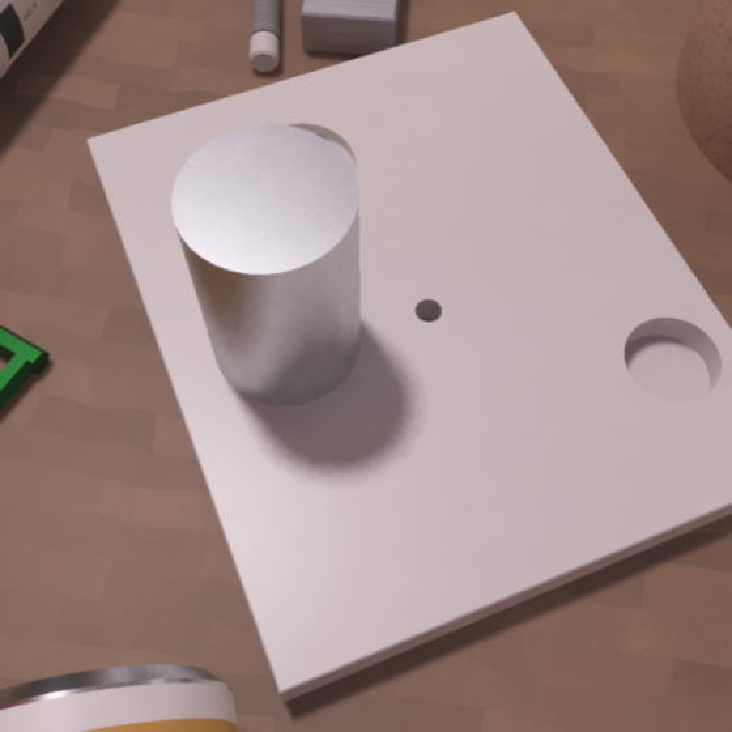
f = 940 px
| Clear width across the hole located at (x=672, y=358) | 1 inch |
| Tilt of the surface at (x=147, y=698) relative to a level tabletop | 37 degrees |
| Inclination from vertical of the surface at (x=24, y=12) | 1 degree |
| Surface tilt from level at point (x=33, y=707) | 3 degrees |
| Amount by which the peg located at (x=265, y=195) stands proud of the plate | 3 inches |
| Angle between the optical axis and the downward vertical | 28 degrees |
